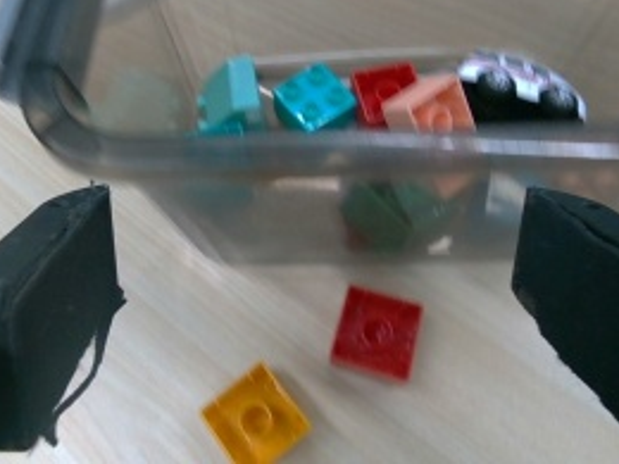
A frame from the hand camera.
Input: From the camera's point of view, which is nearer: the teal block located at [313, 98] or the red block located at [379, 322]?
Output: the red block
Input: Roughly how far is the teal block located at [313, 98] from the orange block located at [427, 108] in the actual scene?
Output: 5.8 cm
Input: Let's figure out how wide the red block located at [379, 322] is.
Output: 3.2 cm
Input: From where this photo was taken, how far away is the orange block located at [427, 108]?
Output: 23.7 cm
